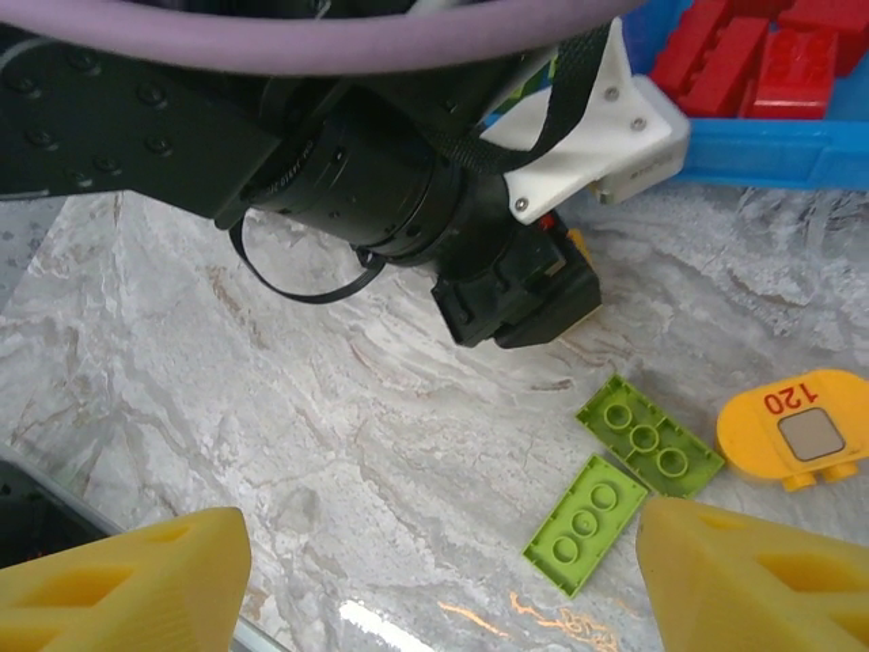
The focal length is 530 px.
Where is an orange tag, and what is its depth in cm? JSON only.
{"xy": [801, 428], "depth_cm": 21.9}
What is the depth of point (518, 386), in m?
0.312
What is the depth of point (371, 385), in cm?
35.5
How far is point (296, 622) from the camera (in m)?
0.317
